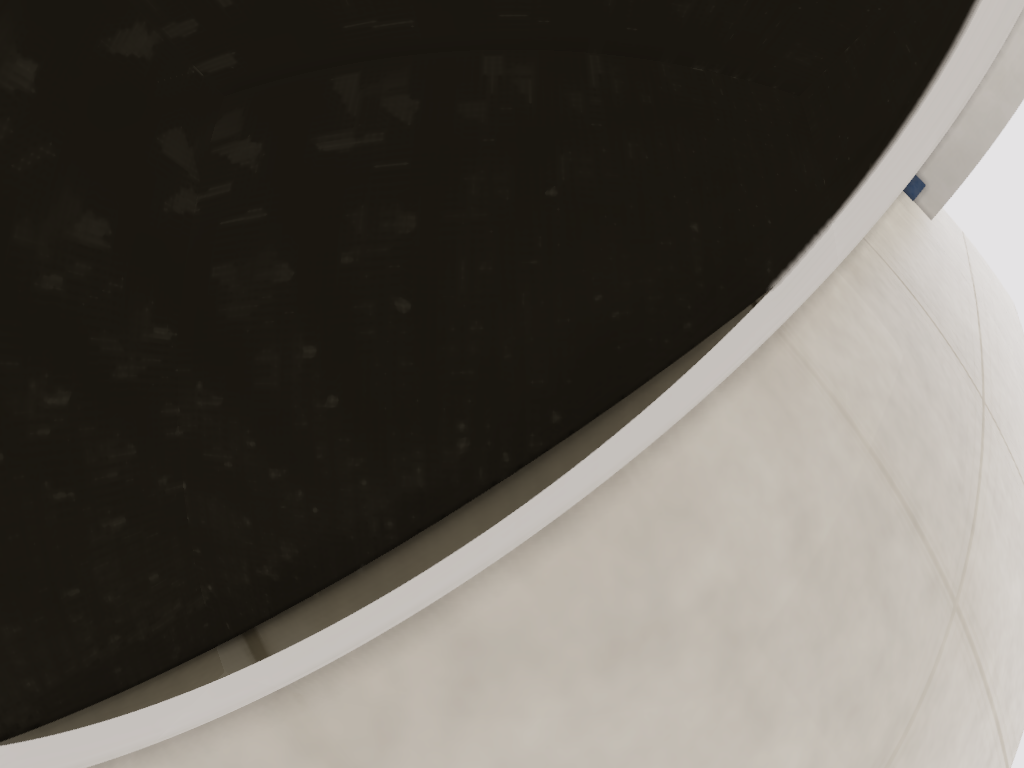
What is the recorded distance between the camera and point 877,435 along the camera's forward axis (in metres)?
0.805

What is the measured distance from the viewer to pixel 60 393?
69mm

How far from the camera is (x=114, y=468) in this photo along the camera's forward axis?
4.02 inches

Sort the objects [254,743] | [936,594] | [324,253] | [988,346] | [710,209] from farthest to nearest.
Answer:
1. [988,346]
2. [936,594]
3. [254,743]
4. [710,209]
5. [324,253]

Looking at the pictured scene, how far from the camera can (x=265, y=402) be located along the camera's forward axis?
0.140 m

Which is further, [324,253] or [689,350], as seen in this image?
[689,350]

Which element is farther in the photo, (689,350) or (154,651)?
(689,350)

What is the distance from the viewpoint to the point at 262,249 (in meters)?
0.092

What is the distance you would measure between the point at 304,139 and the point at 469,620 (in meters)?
0.561

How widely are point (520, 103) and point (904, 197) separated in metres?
4.289

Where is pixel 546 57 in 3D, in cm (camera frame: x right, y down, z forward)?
(1.0, -9.0, 9.4)

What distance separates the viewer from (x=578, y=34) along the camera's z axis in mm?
91

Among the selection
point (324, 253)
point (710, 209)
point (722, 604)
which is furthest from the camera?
point (722, 604)

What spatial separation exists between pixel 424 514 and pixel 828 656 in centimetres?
77.8

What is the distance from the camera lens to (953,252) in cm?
210.2

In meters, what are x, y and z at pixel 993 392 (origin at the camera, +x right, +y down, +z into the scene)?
(2.481, 0.044, 1.168)

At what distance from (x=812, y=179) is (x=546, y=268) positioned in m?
0.430

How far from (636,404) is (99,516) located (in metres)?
0.716

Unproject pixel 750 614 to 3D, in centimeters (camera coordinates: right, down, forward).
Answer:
(39.3, 37.9, 55.3)

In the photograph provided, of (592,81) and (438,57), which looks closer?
(438,57)

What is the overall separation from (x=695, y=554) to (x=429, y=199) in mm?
659

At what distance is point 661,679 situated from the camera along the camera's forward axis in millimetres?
489

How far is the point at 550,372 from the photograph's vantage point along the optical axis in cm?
32.8
